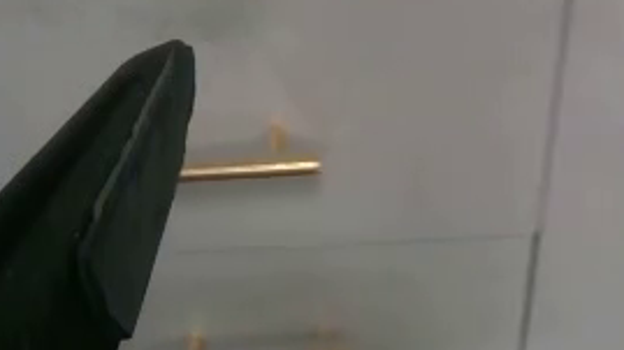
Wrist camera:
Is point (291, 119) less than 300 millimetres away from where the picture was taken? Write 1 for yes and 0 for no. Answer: 0
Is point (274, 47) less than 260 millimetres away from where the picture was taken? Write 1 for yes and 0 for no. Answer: 0
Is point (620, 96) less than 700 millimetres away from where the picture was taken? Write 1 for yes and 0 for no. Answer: 1
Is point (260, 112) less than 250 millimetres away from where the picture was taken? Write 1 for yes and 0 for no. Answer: 0
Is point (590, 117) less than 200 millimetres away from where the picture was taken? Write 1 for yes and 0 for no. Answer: 0
